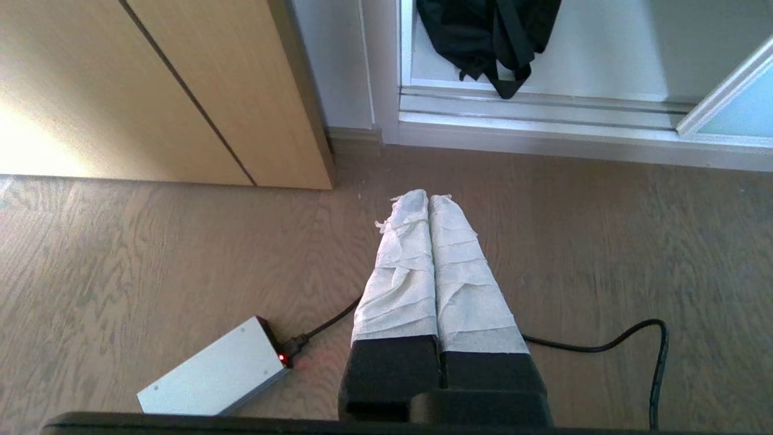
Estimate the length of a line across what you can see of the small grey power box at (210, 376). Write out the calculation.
Real span ~ 10.6 cm
Endpoints: (196, 354), (232, 409)
Apparent span = sqrt((232 - 196)**2 + (409 - 354)**2) = 66 px
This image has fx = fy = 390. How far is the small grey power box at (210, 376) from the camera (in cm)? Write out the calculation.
Distance = focal length * real span / apparent span = 390 * 10.6 / 66 = 62.6 cm
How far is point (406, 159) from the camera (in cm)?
81.6
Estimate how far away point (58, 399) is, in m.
0.66
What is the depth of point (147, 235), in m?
0.77
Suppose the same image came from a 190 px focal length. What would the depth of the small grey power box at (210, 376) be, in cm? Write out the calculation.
Distance = focal length * real span / apparent span = 190 * 10.6 / 66 = 30.5 cm
